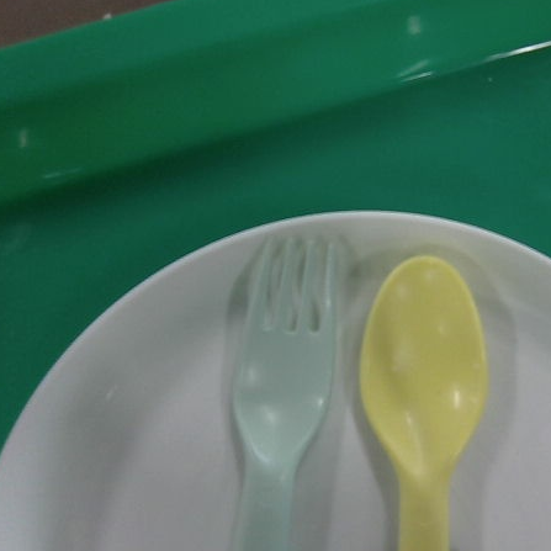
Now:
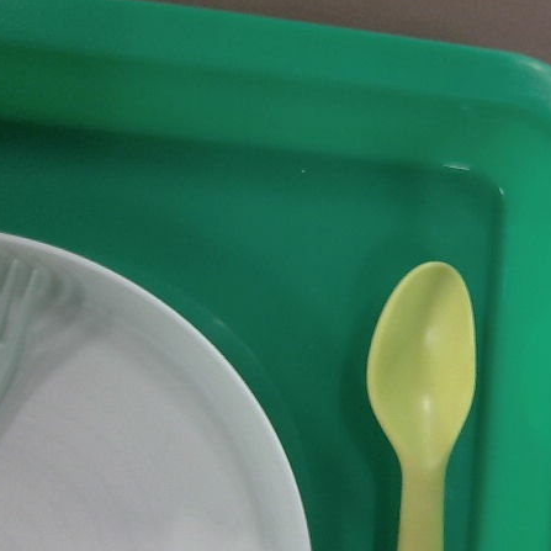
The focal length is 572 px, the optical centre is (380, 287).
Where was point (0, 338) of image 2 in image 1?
[315, 327]
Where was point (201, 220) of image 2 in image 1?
[428, 156]
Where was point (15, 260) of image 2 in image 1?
[310, 242]
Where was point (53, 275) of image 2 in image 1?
[342, 245]
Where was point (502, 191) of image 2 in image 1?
out of view
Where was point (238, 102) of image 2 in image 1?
[437, 28]
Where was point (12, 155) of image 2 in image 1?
[245, 167]
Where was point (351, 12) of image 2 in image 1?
out of view
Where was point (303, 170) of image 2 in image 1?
[494, 77]
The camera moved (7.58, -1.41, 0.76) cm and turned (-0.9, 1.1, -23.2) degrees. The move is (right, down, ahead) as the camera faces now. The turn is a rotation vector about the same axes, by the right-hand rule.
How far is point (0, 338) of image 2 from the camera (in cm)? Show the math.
Match in image 1: (315, 327)
Lens distortion: small
Without the rotation = (315, 327) rotated by (0.9, -1.1, 23.2) degrees = (295, 287)
Disparity in x = 295 - 0 = 295 px
Pixels from centre = 295 - 380 = -85 px
Depth = (focal length * move right - pixels from centre * move ahead) / disparity = (572 * 7.58 - (-85) * 0.76) / 295 = (4335.76 - (-64.6)) / 295 = 4400.36 / 295 = 14.9 cm
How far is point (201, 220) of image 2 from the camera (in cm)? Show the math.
Match in image 1: (428, 156)
Lens distortion: small
Without the rotation = (428, 156) rotated by (0.9, -1.1, 23.2) degrees = (467, 174)
Disparity in x = 467 - 201 = 266 px
Pixels from centre = 467 - 380 = 87 px
Depth = (focal length * move right - pixels from centre * move ahead) / disparity = (572 * 7.58 - 87 * 0.76) / 266 = (4335.76 - 66.12) / 266 = 4269.64 / 266 = 16.1 cm
